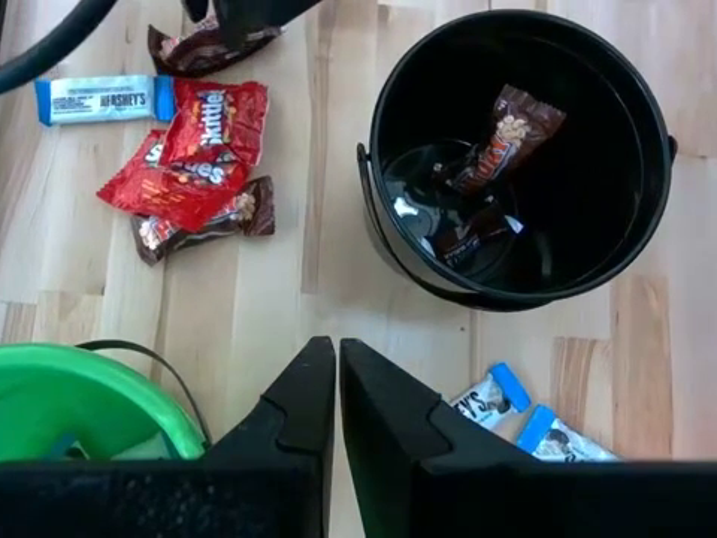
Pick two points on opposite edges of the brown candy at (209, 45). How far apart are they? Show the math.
True size ≈ 9.3 cm
Endpoints: (151, 55), (278, 35)
Apparent size = √((278 − 151)² + (55 − 35)²) = 129 px
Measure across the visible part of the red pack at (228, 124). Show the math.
True size ≈ 6.2 cm
Endpoints: (172, 122), (263, 126)
Apparent size = √((263 − 172)² + (126 − 122)²) = 91 px
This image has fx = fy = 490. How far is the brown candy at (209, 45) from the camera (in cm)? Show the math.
Distance from the camera = focal length × true size / apparent size = 490 × 9.3 / 129 = 35.3 cm
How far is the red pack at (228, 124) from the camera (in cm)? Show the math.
Distance from the camera = focal length × true size / apparent size = 490 × 6.2 / 91 = 33.4 cm
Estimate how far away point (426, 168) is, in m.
0.343
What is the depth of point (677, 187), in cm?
35.3
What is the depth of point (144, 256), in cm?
31.8
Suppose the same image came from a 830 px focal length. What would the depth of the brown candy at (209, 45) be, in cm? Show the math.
Distance from the camera = focal length × true size / apparent size = 830 × 9.3 / 129 = 59.8 cm
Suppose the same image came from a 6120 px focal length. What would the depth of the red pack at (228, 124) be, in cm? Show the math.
Distance from the camera = focal length × true size / apparent size = 6120 × 6.2 / 91 = 417.0 cm
